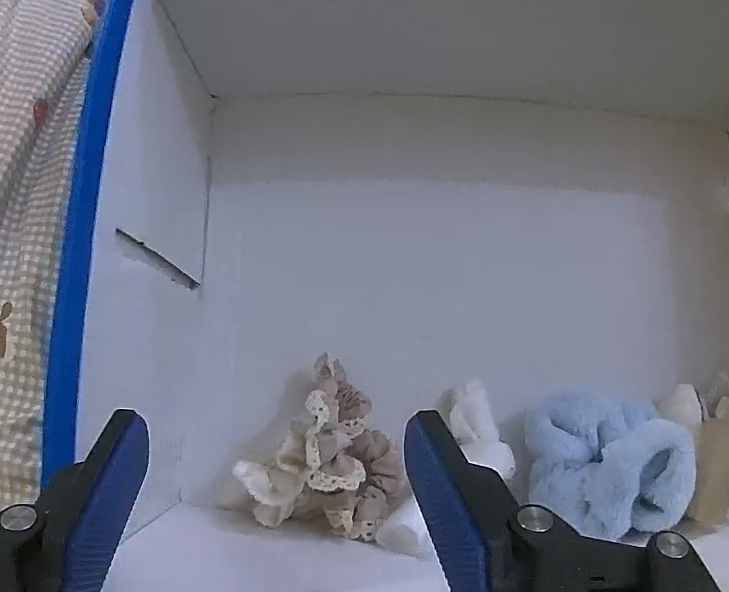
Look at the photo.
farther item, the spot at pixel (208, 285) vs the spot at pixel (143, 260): the spot at pixel (208, 285)
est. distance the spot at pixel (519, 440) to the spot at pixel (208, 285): 17 cm
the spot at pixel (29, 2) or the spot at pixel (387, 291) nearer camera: the spot at pixel (387, 291)
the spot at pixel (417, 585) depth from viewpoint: 15 cm
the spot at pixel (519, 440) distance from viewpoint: 22 cm
